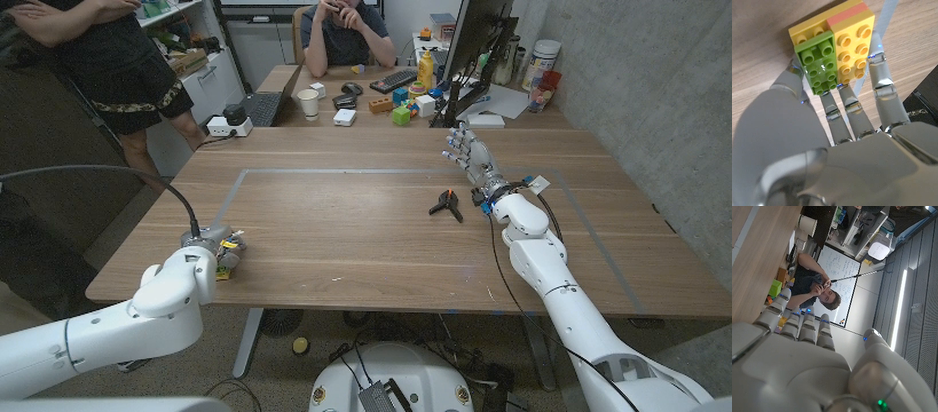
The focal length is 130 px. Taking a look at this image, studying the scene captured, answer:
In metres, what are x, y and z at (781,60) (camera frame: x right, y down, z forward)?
(-0.060, -0.043, 0.133)

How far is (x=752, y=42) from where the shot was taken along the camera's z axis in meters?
0.105

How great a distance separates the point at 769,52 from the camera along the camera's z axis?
0.120 meters

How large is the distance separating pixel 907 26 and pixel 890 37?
23 mm

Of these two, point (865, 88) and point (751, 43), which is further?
point (865, 88)

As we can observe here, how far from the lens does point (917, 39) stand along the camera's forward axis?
0.231 metres

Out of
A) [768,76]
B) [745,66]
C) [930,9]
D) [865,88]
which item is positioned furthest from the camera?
[865,88]

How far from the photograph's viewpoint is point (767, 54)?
12.0 centimetres

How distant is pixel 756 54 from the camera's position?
11.4 centimetres

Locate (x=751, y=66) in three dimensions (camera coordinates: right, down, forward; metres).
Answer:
(-0.087, -0.035, 0.119)

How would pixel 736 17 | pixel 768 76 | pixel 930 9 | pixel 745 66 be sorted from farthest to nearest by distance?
1. pixel 930 9
2. pixel 768 76
3. pixel 745 66
4. pixel 736 17

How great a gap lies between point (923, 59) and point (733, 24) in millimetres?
326

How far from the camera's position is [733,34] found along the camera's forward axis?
0.307ft

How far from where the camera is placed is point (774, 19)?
0.337ft

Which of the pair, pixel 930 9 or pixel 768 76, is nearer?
pixel 768 76

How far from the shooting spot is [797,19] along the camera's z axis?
0.113m

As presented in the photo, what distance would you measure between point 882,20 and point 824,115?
180mm

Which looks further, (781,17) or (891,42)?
(891,42)

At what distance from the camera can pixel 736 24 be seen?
9.1 cm

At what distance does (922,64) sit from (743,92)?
1.132 ft

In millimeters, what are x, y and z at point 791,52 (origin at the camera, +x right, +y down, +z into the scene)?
(-47, -50, 133)

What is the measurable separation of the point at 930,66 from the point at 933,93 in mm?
1656
